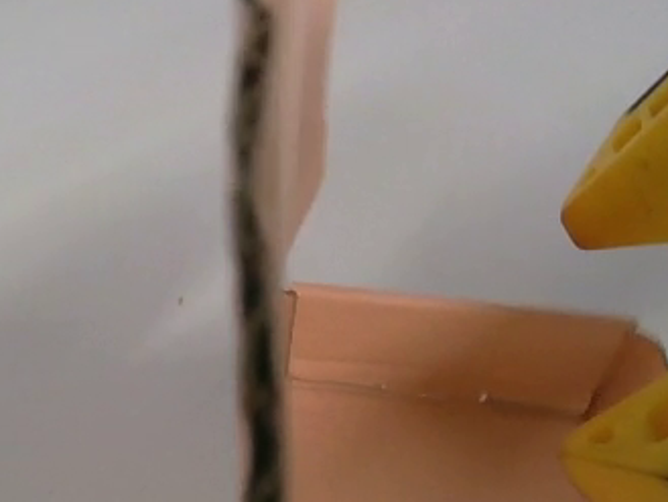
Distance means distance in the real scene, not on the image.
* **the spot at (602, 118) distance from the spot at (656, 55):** 102 millimetres
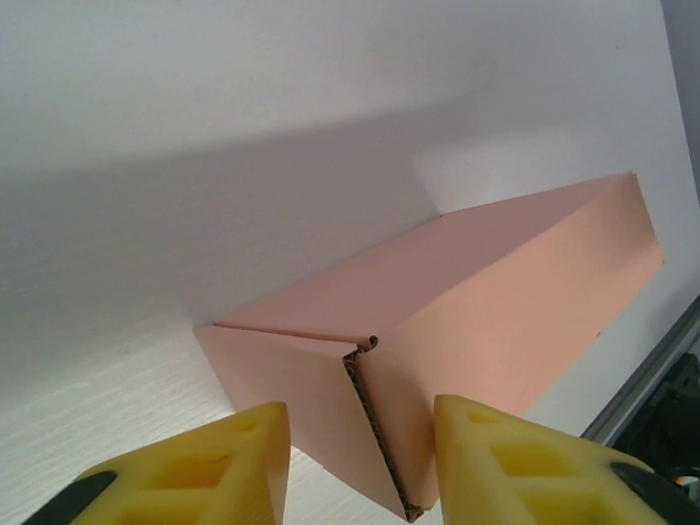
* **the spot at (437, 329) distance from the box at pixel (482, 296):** 19 millimetres
